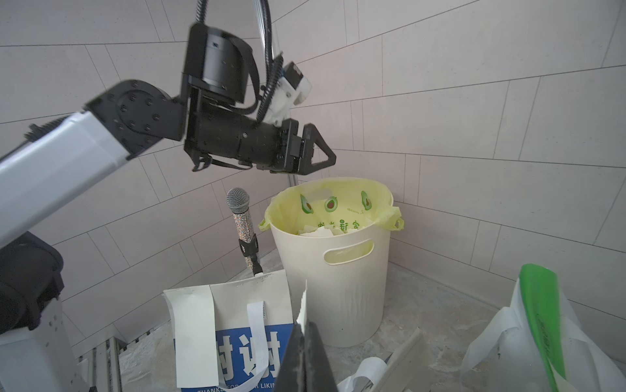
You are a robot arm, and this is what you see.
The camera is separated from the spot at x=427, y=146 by 506 mm.
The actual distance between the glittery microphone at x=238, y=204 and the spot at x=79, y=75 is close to 458 mm.
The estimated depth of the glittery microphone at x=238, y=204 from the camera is 478 mm.
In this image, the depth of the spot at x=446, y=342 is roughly 477 mm.
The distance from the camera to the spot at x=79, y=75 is 498 mm.
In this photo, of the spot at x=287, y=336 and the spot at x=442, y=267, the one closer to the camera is the spot at x=287, y=336.
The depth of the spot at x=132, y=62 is 548 mm.
